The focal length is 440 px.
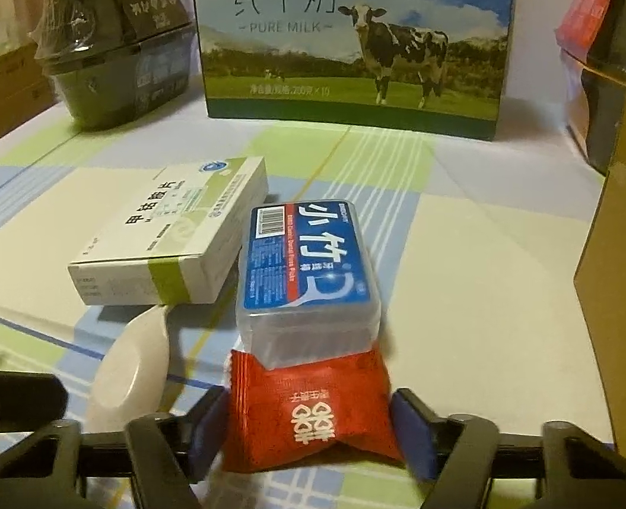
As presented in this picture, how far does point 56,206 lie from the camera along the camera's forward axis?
0.293m

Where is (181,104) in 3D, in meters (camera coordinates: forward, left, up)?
(0.457, 0.143, 0.166)

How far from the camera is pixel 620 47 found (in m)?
0.250

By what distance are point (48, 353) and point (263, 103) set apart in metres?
0.289

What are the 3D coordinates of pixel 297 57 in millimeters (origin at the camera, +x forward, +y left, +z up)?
(356, 13, 169)

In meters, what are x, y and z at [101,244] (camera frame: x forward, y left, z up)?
(0.193, 0.099, 0.006)

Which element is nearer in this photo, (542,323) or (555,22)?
(542,323)

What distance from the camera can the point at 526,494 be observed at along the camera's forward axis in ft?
0.389

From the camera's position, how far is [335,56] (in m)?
0.348

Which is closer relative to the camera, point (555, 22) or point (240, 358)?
point (240, 358)

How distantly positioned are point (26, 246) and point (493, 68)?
37.1cm

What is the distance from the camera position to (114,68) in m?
0.370

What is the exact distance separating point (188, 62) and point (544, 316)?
45.6cm

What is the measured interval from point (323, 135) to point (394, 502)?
298 mm

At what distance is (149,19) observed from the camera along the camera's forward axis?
38.7 cm

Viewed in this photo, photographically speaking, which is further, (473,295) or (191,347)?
(473,295)

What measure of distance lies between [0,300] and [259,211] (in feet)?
0.531

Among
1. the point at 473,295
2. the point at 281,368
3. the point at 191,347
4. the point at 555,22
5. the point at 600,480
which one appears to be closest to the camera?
the point at 600,480

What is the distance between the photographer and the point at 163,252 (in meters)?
0.176

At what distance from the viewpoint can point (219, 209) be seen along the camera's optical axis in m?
0.205

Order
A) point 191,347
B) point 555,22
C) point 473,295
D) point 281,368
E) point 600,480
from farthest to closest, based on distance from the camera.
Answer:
point 555,22
point 473,295
point 191,347
point 281,368
point 600,480

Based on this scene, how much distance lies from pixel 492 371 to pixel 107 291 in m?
0.169

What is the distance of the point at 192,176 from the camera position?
9.90 inches
